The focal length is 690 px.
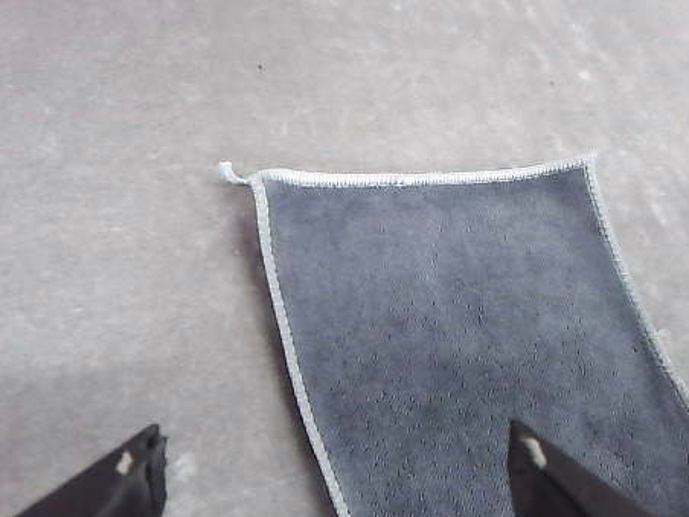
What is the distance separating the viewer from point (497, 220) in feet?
1.37

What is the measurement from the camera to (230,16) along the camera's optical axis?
413 mm

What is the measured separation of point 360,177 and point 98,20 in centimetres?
16.1

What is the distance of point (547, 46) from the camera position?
540 millimetres

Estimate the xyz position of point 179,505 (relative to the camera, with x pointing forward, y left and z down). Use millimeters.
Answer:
(264, 64, 95)

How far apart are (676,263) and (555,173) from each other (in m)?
0.11

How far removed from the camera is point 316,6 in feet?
1.47

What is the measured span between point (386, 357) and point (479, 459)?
0.211ft

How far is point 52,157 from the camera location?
31.8 centimetres

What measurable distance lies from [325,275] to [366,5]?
219mm

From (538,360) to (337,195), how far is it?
14.1cm

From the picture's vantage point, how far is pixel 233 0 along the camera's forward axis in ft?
1.38

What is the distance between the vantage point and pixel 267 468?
0.933 ft

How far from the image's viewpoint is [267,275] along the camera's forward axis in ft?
1.08

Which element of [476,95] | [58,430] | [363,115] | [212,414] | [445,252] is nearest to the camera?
[58,430]

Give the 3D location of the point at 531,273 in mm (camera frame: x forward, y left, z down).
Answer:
(407, -109, 9)

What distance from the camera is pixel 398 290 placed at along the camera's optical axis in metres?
0.36

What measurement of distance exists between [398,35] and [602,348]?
241mm

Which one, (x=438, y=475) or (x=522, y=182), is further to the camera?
(x=522, y=182)

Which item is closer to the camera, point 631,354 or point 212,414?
point 212,414

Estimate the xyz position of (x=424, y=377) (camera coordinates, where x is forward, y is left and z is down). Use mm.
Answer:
(339, -39, 59)

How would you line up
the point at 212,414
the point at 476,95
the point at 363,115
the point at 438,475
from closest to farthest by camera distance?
the point at 212,414 → the point at 438,475 → the point at 363,115 → the point at 476,95

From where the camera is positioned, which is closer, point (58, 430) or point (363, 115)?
point (58, 430)
